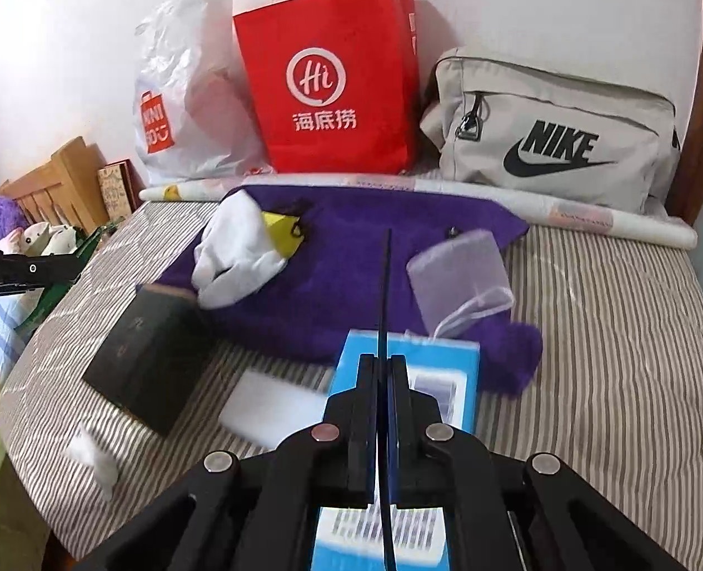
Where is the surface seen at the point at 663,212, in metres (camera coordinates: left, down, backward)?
(-0.461, -0.108, -0.343)

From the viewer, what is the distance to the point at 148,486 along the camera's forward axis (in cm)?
21.6

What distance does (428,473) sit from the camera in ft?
0.226

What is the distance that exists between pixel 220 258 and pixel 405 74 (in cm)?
31.5

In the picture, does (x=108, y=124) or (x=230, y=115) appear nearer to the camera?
(x=230, y=115)

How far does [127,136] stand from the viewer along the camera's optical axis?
0.700 m

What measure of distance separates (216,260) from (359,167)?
25.7 cm

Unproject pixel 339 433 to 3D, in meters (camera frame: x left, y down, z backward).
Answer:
(0.004, 0.037, -0.080)

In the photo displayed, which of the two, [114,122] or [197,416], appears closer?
[197,416]

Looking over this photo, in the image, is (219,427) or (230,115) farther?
(230,115)

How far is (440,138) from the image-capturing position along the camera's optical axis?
1.358 ft

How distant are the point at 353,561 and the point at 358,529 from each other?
0.018 m

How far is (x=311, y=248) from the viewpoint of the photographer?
384 millimetres

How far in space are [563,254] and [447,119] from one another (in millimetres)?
223

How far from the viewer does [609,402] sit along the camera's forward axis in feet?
0.682

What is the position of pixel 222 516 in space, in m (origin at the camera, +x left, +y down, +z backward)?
(0.027, 0.047, -0.055)

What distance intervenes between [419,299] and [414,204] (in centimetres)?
12.9

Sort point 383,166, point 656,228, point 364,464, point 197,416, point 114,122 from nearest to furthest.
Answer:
point 364,464, point 197,416, point 656,228, point 383,166, point 114,122

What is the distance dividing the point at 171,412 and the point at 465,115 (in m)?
0.446

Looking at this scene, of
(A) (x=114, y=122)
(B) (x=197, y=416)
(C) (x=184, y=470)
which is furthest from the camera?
(A) (x=114, y=122)

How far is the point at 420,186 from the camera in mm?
383

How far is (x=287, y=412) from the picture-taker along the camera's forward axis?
0.225m

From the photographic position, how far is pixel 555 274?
1.017 feet
